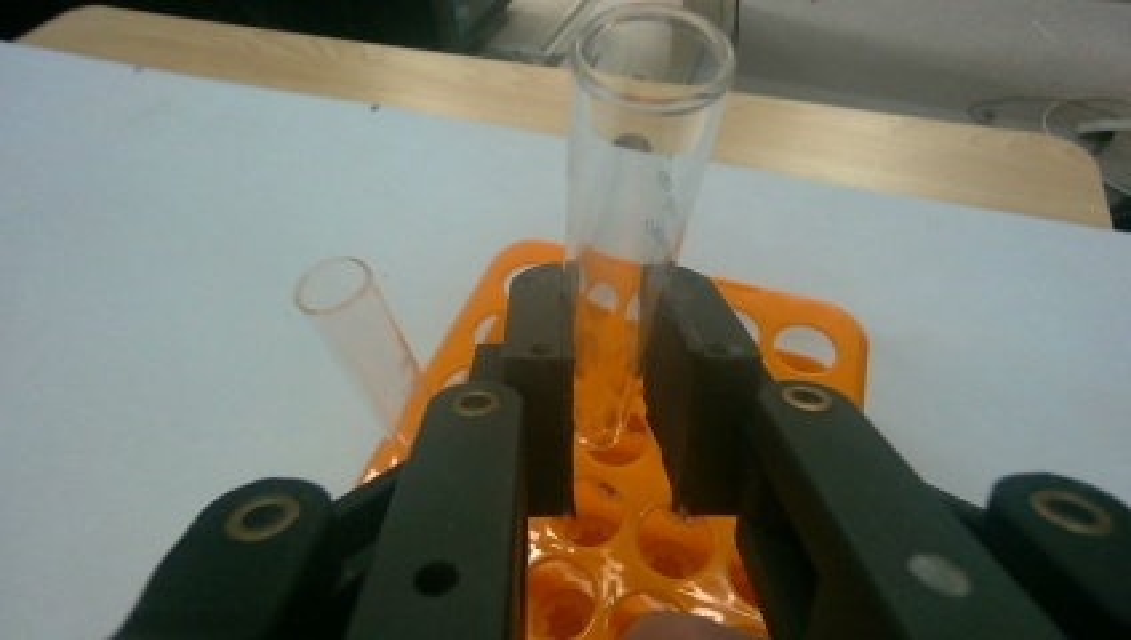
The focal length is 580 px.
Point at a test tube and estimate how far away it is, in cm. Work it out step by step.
Pixel: (340, 300)
Opposite edges: (345, 369), (403, 337)
Span in pixels = sqrt((403 - 345)^2 + (369 - 337)^2) = 66 px
Real span ≈ 1.4 cm
Distance = focal length * real span / span in pixels = 580 * 1.4 / 66 = 12.3 cm
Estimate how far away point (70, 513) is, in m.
0.208
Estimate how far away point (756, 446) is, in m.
0.075
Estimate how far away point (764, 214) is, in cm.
27.9
